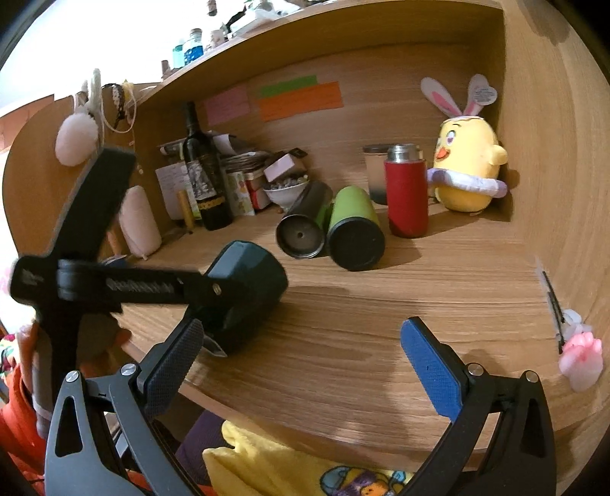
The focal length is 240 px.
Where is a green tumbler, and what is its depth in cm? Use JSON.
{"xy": [354, 238], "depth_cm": 25.3}
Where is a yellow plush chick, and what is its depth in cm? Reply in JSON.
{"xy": [469, 148], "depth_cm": 27.6}
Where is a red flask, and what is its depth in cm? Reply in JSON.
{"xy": [405, 164], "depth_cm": 26.5}
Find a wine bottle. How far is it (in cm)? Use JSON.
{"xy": [200, 153], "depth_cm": 43.0}
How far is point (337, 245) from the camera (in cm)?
25.9
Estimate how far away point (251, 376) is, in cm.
16.7
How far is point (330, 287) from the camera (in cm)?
25.4
